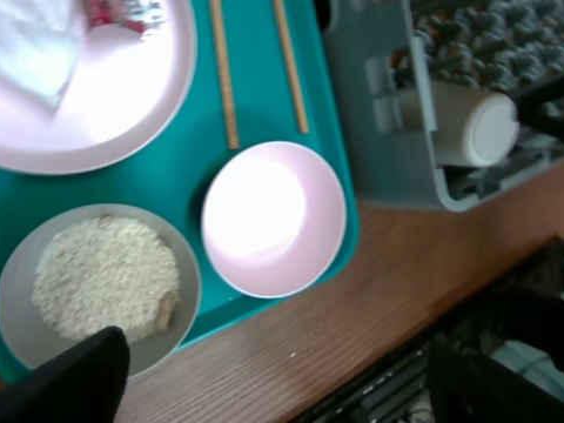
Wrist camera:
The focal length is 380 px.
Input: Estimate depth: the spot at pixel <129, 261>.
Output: around 28.3 centimeters
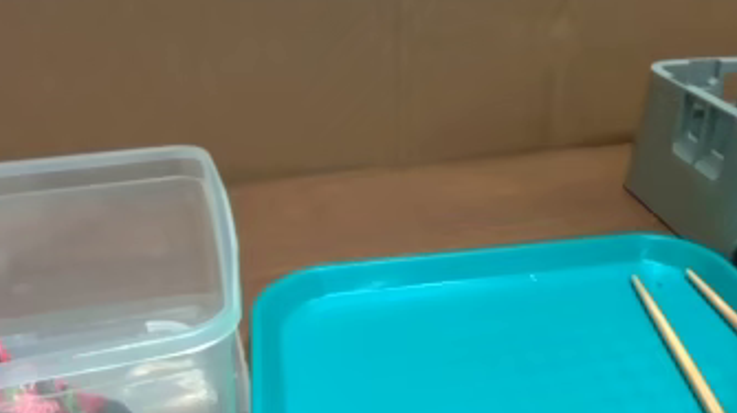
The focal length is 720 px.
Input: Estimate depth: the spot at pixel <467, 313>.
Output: around 42.3 centimeters
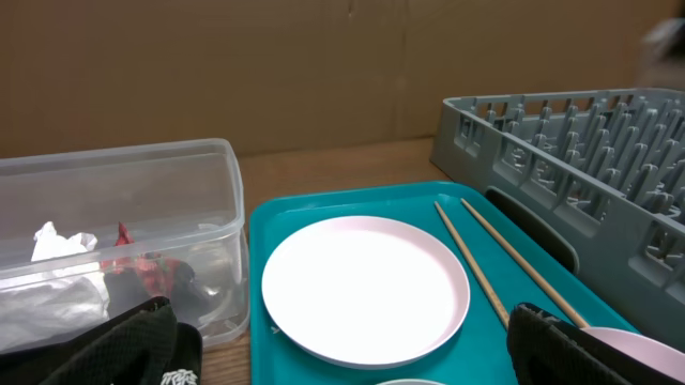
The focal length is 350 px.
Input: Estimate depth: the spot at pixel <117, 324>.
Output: around 7.4 centimeters
